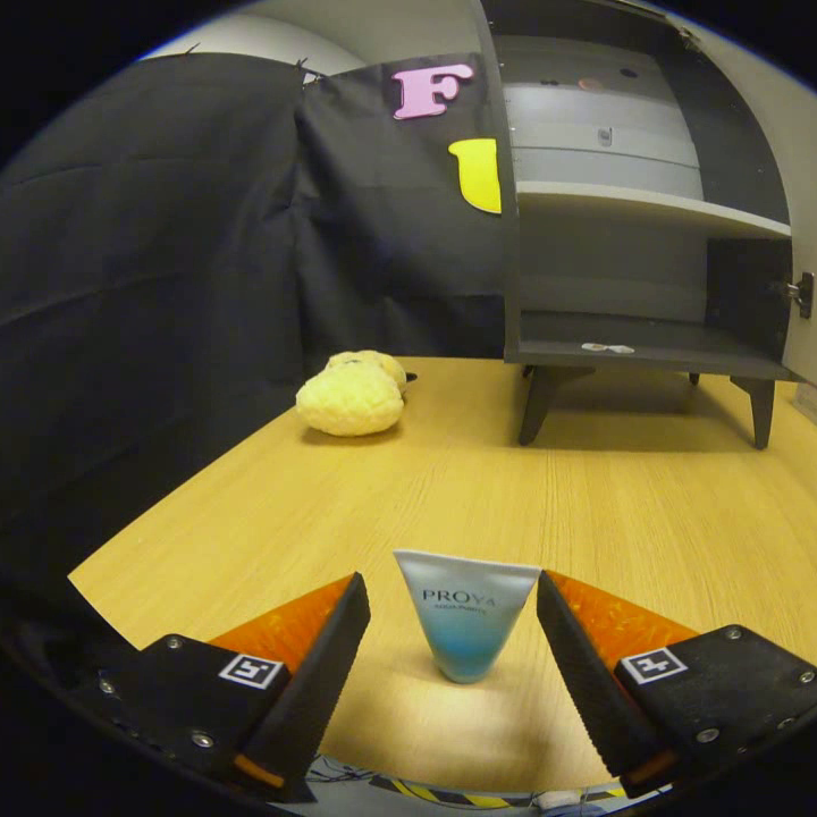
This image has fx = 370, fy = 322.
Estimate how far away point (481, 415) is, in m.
0.502
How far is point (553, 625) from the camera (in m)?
0.115
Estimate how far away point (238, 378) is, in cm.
75.9
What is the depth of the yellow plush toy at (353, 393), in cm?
44.8
